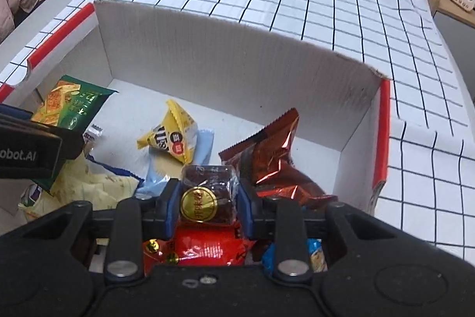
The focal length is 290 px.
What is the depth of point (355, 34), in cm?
39.8
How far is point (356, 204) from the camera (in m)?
0.16
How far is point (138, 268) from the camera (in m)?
0.06
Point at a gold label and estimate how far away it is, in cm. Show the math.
Position in the image: (198, 202)
Edge pixels: (198, 186), (198, 222)
Apparent size = 222 − 186 = 36 px
Real size ≈ 1.8 cm
Depth = focal length × real size / apparent size = 290 × 1.8 / 36 = 14.5 cm
